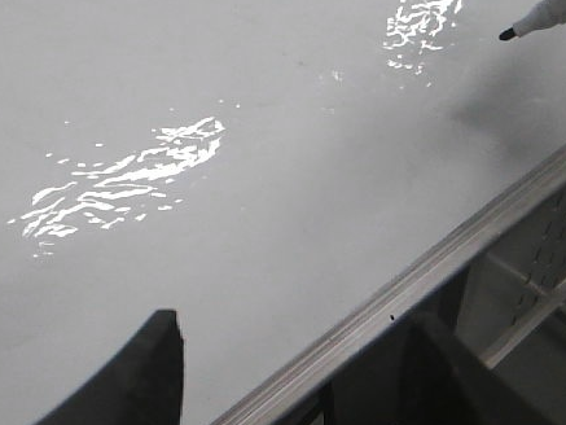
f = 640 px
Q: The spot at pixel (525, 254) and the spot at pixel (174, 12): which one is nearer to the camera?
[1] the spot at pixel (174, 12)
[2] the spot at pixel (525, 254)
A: 1
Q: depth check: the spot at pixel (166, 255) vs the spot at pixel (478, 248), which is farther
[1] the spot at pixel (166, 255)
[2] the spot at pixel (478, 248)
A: 2
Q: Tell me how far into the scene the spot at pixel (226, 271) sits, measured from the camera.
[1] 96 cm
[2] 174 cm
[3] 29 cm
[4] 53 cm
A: 3
